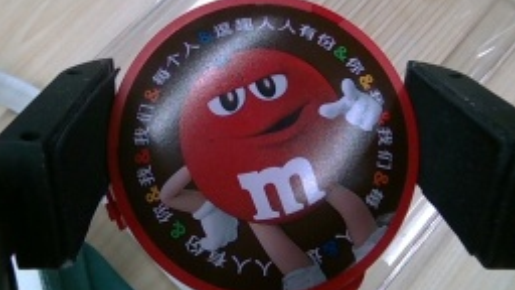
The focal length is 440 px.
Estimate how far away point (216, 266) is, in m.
0.078
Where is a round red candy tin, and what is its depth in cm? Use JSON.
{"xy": [264, 141], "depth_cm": 8.2}
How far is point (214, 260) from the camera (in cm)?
7.8
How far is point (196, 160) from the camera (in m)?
0.082
